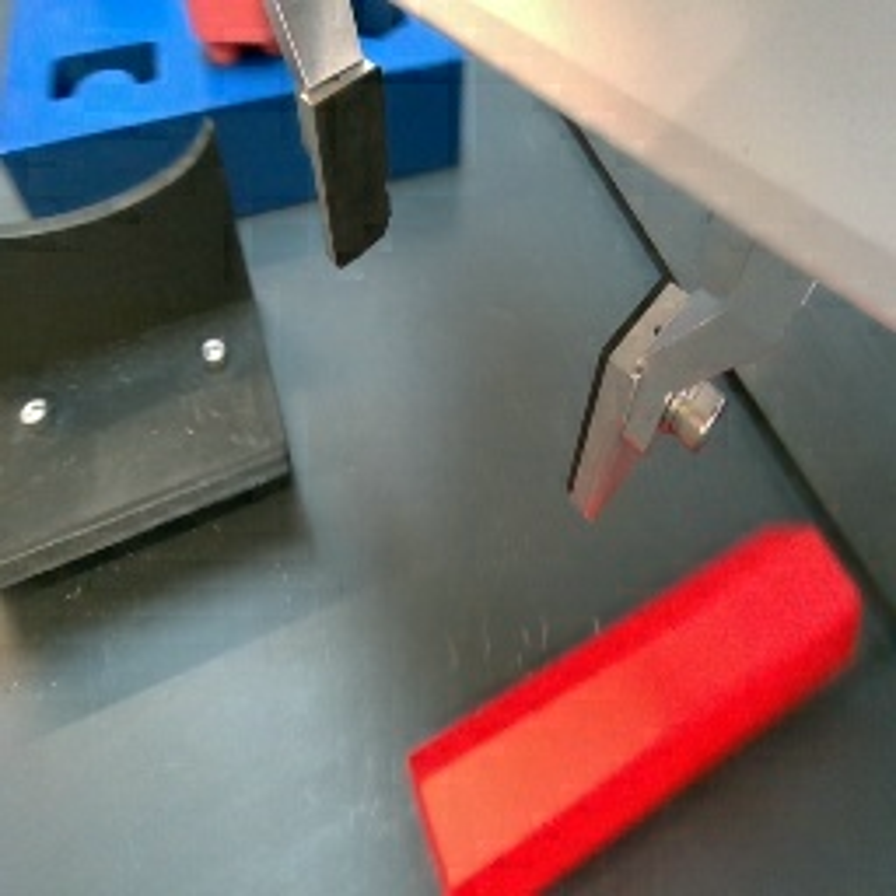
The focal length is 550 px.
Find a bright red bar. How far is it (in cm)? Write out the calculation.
Position in the image: (547, 771)
Edges: (435, 849), (845, 575)
Size in pixels = sqrt((845 - 435)^2 + (849 - 575)^2) = 493 px
True size: about 14.9 cm
Distance from the camera = focal length * true size / size in pixels = 550 * 14.9 / 493 = 16.6 cm
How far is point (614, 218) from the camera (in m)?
0.310
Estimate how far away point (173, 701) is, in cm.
19.3
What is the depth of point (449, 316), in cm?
27.5
